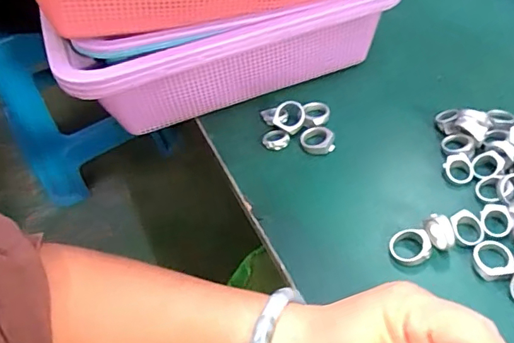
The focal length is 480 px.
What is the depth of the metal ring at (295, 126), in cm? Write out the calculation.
Opposite edges: (297, 102), (282, 129)
Physical span ≈ 2.8 cm
Span in the image = √((297 − 282)² + (129 − 102)²) = 31 px
Depth = focal length × physical span ÷ span in the image = 480 × 2.8 ÷ 31 = 43.4 cm
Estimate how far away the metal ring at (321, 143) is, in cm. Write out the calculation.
Opposite edges: (299, 140), (334, 140)
Physical span ≈ 3.0 cm
Span in the image = 334 − 299 = 35 px
Depth = focal length × physical span ÷ span in the image = 480 × 3.0 ÷ 35 = 41.1 cm
